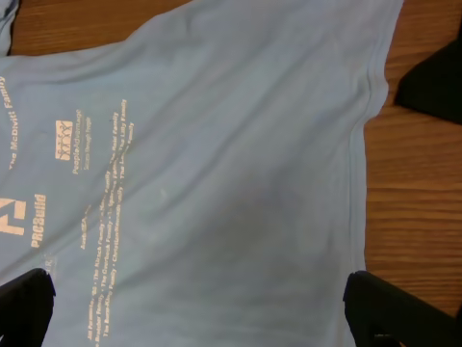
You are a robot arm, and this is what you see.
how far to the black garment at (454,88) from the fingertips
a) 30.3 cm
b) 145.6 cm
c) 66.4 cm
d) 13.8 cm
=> a)
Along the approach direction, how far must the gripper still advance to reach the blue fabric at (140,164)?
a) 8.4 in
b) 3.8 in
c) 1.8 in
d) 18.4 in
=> a)
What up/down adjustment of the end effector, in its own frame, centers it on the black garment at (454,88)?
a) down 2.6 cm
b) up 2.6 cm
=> b)
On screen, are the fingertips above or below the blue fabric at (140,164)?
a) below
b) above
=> a)
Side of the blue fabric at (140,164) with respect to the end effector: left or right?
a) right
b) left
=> b)
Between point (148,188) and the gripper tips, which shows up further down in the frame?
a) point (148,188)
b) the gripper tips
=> b)
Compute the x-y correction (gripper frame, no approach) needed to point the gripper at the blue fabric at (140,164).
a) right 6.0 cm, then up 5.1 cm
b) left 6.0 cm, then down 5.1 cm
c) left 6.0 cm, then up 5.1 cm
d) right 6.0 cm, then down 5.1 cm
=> b)
